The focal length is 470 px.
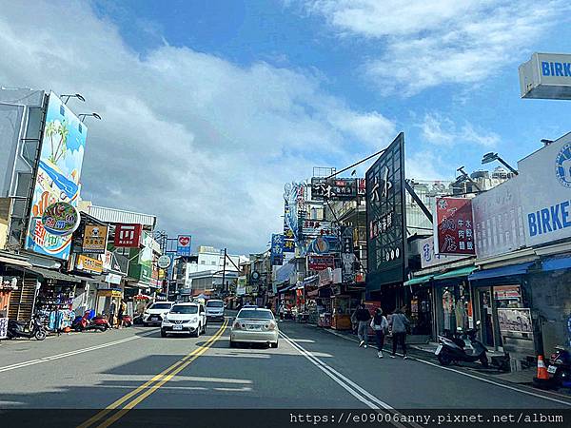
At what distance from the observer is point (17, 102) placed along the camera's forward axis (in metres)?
24.6

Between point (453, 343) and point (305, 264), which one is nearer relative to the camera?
point (453, 343)

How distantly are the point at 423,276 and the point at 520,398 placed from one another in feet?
42.4

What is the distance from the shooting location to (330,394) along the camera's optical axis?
875 cm

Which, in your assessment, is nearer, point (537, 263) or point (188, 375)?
point (188, 375)

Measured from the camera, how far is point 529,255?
536 inches

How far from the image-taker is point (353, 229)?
1560 inches

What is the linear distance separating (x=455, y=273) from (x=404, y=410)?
36.5ft

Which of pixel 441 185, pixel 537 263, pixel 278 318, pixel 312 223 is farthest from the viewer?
pixel 278 318

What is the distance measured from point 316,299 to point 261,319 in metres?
27.7

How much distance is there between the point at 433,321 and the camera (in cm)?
2258

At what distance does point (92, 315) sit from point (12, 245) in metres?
12.0

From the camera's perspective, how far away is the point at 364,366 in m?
13.4

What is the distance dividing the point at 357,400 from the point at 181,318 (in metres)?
16.4

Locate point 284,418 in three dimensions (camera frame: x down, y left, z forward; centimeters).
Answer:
(291, 2, 671)

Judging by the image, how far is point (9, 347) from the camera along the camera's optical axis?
16875 mm

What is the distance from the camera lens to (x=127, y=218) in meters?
56.7

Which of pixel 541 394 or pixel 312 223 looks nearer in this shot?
pixel 541 394

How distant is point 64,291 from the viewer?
2681 centimetres

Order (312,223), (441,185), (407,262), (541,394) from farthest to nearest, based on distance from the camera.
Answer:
(312,223), (441,185), (407,262), (541,394)

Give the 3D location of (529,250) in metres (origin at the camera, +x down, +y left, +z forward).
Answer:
(1.06, -7.04, 13.58)

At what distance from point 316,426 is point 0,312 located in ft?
62.4

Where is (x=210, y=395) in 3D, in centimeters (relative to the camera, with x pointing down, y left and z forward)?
(320, 132, 831)
